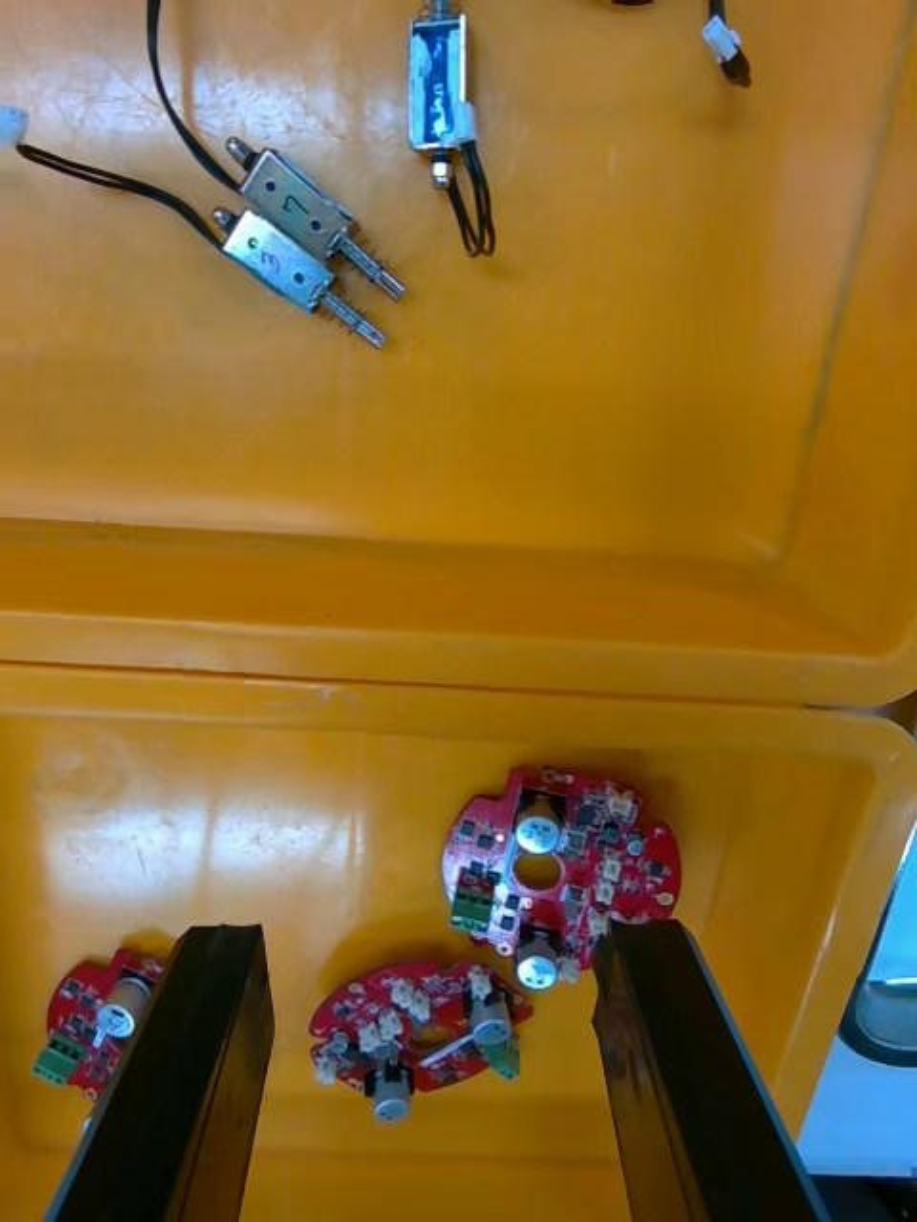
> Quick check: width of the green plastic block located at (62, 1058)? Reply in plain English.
The green plastic block located at (62, 1058): about 1.5 cm.
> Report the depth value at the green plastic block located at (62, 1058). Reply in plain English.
31.6 cm.
